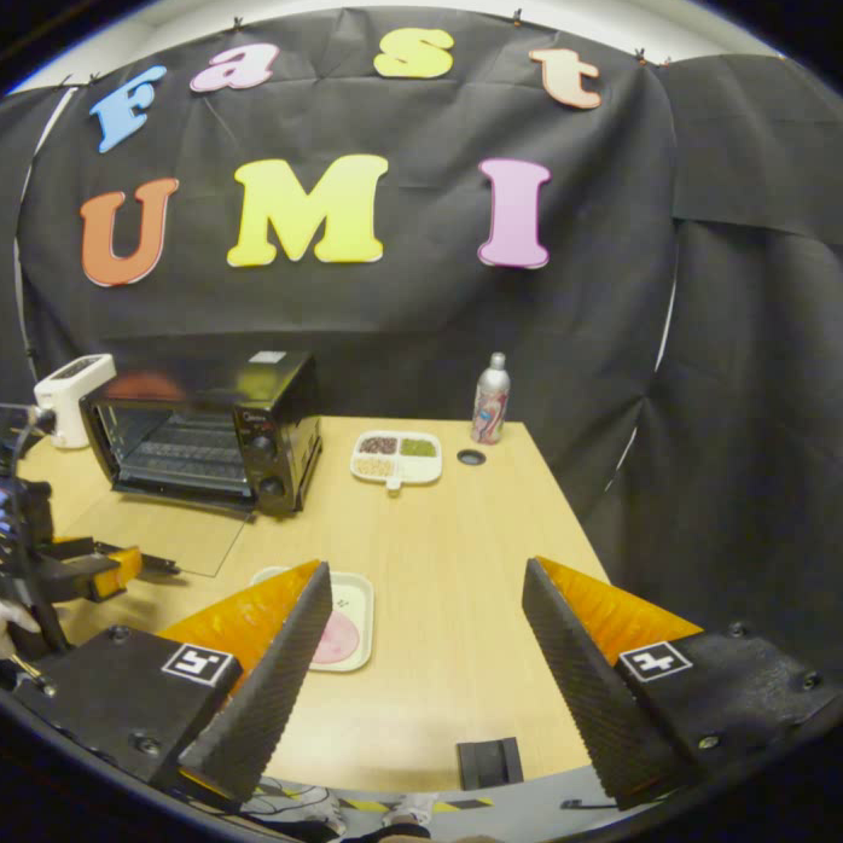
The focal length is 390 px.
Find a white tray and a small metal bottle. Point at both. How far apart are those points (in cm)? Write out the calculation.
White tray: at (414, 470), depth ≈ 64.0 cm
Small metal bottle: at (490, 403), depth ≈ 72.0 cm
Difference across the image ≈ 19.2 cm
Depth difference = 72.0 − 64.0 = 8.0 cm
Straight-line distance = √(difference across the image² + depth difference²) = √(19.2² + 8.0²) = 20.8 cm
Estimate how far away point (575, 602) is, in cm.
10.8
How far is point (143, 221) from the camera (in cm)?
59.5
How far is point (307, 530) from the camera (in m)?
0.50
